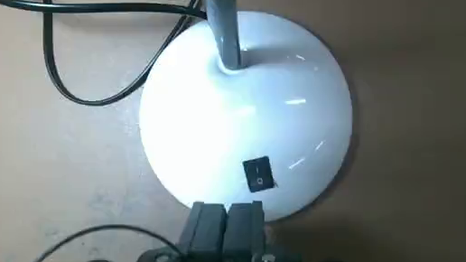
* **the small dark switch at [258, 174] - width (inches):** 0.6
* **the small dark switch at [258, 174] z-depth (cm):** 21.1
